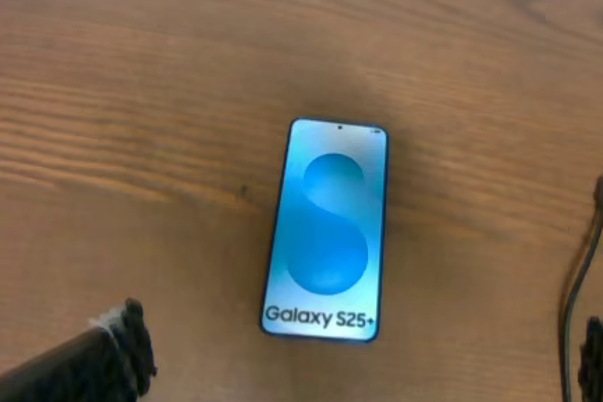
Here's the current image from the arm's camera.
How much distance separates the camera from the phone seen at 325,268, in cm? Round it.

30 centimeters

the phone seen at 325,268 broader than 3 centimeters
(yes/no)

yes

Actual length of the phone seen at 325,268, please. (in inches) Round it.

6 inches

